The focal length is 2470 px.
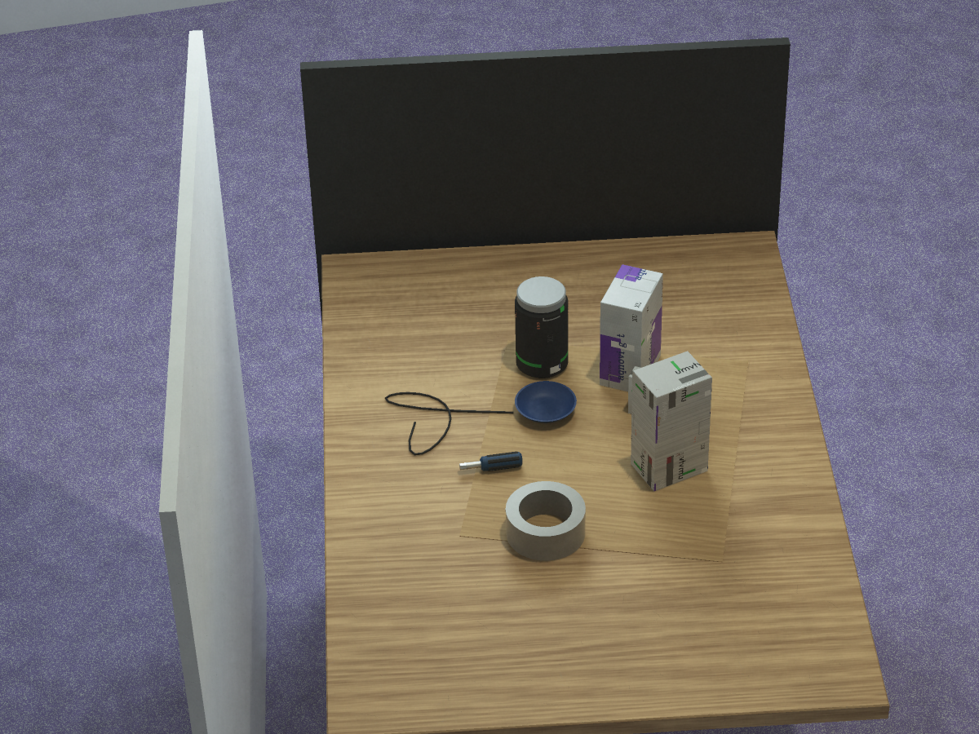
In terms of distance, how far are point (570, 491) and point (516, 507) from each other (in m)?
0.085

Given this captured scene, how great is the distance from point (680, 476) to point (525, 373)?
1.076 ft

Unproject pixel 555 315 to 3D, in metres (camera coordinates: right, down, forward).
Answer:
(0.099, -0.078, 3.712)

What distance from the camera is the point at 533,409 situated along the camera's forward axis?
3733mm

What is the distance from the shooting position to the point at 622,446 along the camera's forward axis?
3.670 m

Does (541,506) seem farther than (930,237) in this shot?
No

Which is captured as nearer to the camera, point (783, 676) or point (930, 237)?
point (783, 676)

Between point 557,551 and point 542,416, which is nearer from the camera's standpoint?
point 557,551

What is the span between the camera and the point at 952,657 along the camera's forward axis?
14.448 feet

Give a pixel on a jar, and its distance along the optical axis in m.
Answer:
(541,327), 3.719 m

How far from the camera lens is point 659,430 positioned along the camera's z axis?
352.0 centimetres

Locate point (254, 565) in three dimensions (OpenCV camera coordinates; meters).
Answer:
(-0.406, 0.342, 4.260)

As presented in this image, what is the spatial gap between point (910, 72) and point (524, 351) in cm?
236.6

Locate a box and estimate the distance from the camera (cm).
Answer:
(671, 420), 351.9 cm

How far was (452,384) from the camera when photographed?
3.788m

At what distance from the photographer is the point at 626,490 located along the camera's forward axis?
359.7 centimetres

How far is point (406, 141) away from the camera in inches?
154.97

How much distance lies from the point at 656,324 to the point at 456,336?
0.329 m

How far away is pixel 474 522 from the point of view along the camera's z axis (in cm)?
355.3
